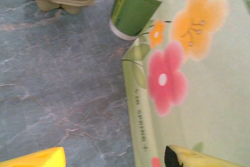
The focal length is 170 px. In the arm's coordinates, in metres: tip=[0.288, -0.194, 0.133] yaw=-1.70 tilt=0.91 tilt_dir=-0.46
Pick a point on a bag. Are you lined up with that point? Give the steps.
Bag: at (199, 97)
Going straight down, the gripper lands at: (75, 158)
Error right in the picture ~ 0.065 m
Error up in the picture ~ 0.040 m
Picture right, in the arm's axes = (cos(yaw), sin(yaw)) = (cos(-1.70), sin(-1.70)) = (-0.129, -0.992)
Picture up, in the arm's axes = (-sin(yaw), cos(yaw)) = (0.992, -0.129)
Move = error right * picture right + error up * picture up = 0.065 * (-0.129, -0.992) + 0.040 * (0.992, -0.129) = (0.031, -0.070) m
New position = tip + move = (0.288, -0.194) + (0.031, -0.070) = (0.319, -0.264) m
Distance to move = sqrt(0.031**2 + (-0.070)**2) = 0.077 m
Lined up (within 0.02 m)? 0.077 >= 0.02, so no
